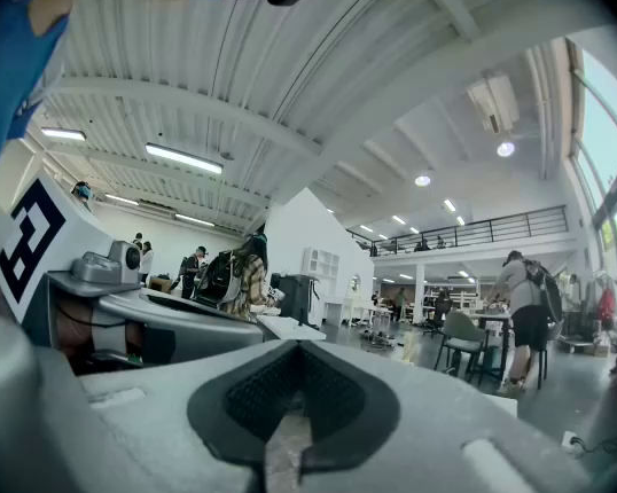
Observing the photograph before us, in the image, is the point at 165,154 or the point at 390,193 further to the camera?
the point at 390,193

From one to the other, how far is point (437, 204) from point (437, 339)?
5406 millimetres

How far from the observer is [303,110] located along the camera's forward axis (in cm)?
155.5

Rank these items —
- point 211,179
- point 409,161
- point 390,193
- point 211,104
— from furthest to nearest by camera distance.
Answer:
point 390,193, point 409,161, point 211,179, point 211,104

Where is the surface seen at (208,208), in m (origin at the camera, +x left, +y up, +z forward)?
(2.826, 1.109, 4.409)

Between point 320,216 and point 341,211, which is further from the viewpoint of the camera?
point 341,211

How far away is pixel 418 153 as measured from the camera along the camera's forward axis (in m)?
5.537

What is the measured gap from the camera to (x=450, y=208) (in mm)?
6757

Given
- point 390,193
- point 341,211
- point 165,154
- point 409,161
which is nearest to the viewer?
point 165,154

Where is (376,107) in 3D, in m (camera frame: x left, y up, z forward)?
(-0.619, 1.256, 1.271)

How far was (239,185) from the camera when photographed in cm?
316.2

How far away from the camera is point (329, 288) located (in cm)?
452.7

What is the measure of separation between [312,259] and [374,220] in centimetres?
551.5

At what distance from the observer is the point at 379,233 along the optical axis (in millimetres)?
10065

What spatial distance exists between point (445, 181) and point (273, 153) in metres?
7.153

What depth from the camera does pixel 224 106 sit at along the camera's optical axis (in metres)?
1.426

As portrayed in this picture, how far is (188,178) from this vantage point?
9.263 ft

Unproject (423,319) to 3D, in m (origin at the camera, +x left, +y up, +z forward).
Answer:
(-4.212, -2.605, 5.344)

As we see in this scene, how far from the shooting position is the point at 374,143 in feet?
18.713

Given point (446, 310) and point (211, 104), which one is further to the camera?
point (446, 310)

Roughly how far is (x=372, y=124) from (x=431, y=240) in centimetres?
658.0

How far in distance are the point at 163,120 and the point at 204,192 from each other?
212.3 cm

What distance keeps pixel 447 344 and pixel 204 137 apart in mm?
3946
